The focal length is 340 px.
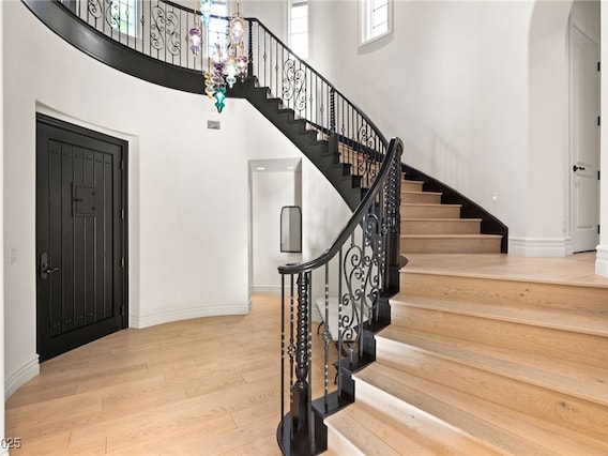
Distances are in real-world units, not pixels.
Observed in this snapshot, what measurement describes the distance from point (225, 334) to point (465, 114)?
4.17 meters

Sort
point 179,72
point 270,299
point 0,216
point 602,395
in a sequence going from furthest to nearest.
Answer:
point 270,299
point 179,72
point 0,216
point 602,395

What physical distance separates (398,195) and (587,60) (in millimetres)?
3345

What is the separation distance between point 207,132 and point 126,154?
47.4 inches

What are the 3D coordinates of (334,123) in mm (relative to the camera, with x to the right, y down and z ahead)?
(438, -1499, 4826)

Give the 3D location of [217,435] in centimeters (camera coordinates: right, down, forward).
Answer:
(-58, 139, 225)

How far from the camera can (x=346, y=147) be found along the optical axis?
513 centimetres

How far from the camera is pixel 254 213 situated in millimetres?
7250

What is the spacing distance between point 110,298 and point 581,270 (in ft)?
16.2

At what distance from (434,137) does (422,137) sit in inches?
8.4

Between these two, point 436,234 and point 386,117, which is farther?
point 386,117

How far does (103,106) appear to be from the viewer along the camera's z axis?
4.02 metres

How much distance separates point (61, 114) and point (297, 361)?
358cm

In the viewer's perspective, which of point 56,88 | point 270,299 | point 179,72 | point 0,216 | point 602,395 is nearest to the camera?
point 602,395

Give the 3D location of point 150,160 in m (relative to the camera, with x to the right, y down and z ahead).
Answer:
(-2.11, -0.93, 4.61)

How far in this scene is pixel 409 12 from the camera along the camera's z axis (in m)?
5.01

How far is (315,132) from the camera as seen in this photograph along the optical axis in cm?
457

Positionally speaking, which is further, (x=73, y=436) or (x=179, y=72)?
(x=179, y=72)

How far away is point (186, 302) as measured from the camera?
16.5 ft

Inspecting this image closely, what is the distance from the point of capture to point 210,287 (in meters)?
5.25

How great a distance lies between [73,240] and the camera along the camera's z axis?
150 inches

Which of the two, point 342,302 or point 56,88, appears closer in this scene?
point 342,302

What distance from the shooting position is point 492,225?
3.88 m
